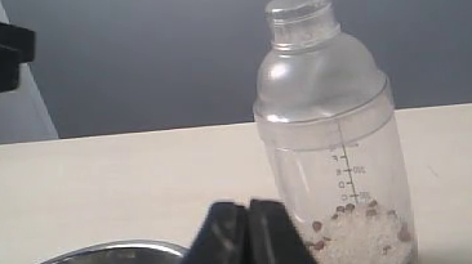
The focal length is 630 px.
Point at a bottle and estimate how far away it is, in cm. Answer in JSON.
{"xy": [324, 108], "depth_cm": 32.2}
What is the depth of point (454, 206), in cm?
44.1
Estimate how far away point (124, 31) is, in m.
0.946
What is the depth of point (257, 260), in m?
0.093
